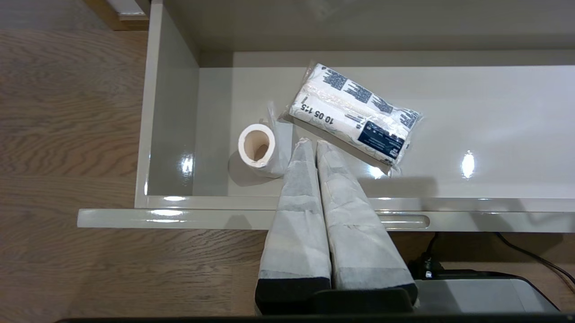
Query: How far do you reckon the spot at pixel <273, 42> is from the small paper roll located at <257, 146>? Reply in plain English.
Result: I'd say 19.2 cm.
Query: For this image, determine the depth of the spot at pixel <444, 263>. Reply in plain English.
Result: The camera is 84.0 cm from the spot at pixel <444, 263>.
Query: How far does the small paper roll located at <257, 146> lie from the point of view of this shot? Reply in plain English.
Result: I'd say 44.2 cm.
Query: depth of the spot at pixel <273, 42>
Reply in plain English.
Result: That's 50.0 cm.
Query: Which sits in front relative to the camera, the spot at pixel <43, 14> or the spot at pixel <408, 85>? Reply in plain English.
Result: It looks like the spot at pixel <408, 85> is nearer.
